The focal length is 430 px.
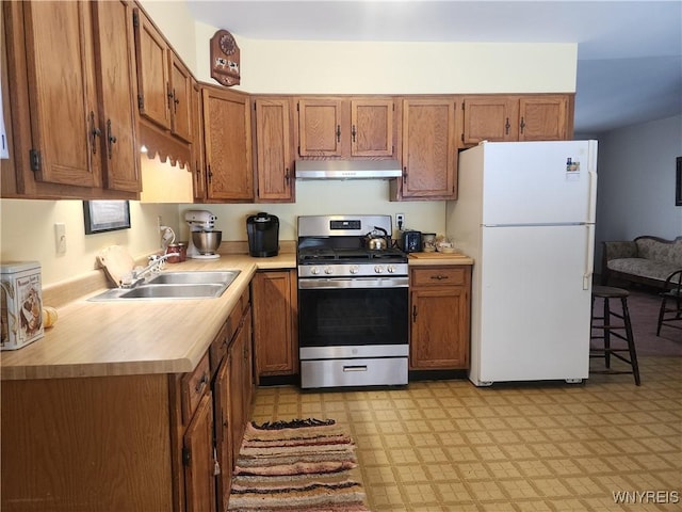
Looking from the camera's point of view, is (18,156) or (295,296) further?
(295,296)

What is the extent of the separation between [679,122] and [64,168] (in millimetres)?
7658

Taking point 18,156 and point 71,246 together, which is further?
point 71,246

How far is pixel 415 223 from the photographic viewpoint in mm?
3648

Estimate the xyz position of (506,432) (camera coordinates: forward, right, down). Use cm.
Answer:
(246, 94, 100)

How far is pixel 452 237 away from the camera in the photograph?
11.5ft

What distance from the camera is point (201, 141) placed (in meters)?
2.91

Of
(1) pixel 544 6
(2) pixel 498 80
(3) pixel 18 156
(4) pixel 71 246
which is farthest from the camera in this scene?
(2) pixel 498 80

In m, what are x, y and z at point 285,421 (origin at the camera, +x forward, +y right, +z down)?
(2.60, -0.33, 0.99)

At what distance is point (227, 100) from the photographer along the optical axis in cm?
302

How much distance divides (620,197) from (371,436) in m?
7.04

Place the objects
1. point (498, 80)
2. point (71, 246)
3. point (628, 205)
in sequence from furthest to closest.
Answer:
point (628, 205), point (498, 80), point (71, 246)

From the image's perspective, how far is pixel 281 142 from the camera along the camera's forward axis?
10.5ft

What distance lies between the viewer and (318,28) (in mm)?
2959

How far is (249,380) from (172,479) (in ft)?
4.60

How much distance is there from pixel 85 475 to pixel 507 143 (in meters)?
2.76

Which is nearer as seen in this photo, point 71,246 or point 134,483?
point 134,483

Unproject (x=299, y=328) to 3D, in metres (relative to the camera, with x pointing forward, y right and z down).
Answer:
(2.98, -0.28, 0.49)

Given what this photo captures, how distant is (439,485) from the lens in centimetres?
202

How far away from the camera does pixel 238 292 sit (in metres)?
2.01

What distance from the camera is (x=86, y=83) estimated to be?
1.28 meters

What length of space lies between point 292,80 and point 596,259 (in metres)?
6.89

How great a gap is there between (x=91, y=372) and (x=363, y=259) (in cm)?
205
